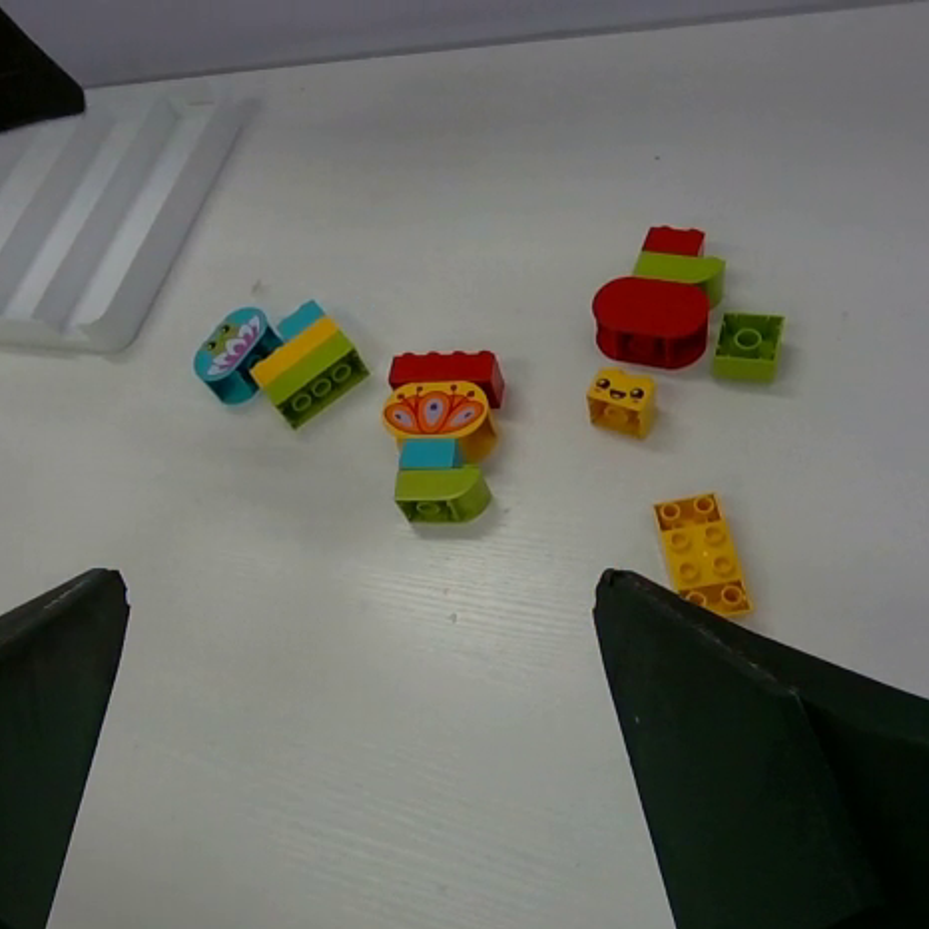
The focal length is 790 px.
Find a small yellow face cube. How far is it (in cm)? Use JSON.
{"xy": [622, 399], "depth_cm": 41.4}
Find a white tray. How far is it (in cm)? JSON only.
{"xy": [50, 248], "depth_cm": 70.9}
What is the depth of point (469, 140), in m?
0.59
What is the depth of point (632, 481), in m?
0.42
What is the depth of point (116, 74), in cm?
85.1
